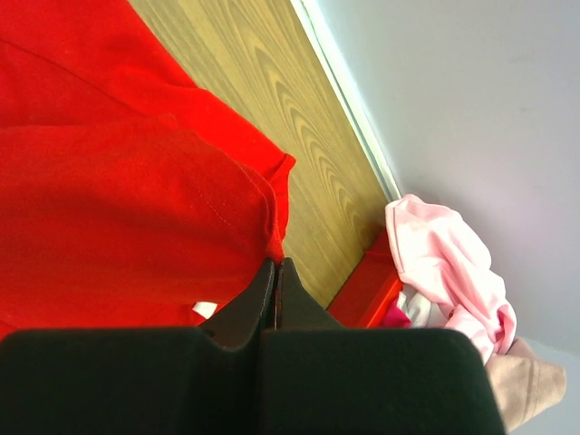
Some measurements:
### Distance of the spot at pixel 18,363 from camera < 20 millimetres? (Y/N)
N

### What is the depth value of the spot at pixel 394,62?
about 357 millimetres

### What's the depth to the spot at pixel 347,49?
about 380 millimetres

### How far does the spot at pixel 143,54 lie from the point of view of this shot?
about 261 millimetres

### How far from the camera would you say the spot at pixel 304,134 is?
about 371 millimetres

### Can you tell how far the spot at pixel 518,265 is from the camera?
about 443 millimetres

